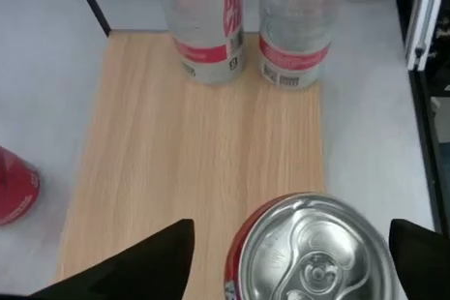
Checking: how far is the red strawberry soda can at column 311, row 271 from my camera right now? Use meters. 0.109 m.
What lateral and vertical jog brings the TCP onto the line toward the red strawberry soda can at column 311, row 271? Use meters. Move 0.008 m right and 0.013 m down.
